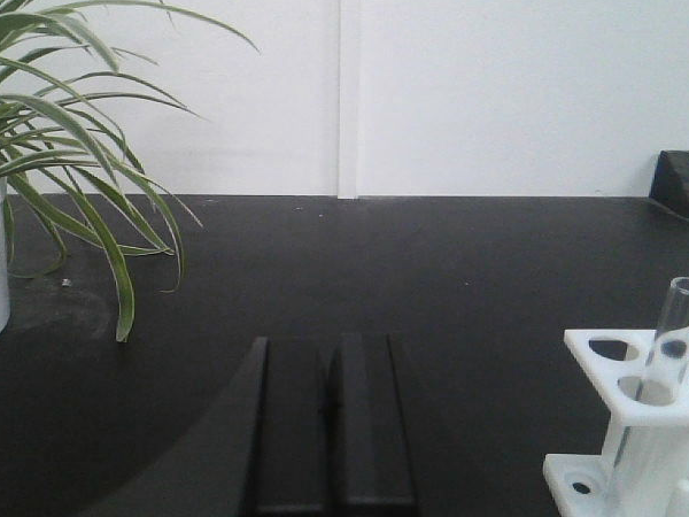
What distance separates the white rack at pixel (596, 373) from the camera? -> 27.9 centimeters.
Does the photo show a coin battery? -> No
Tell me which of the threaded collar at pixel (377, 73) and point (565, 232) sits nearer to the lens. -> The camera can't see the threaded collar from here.
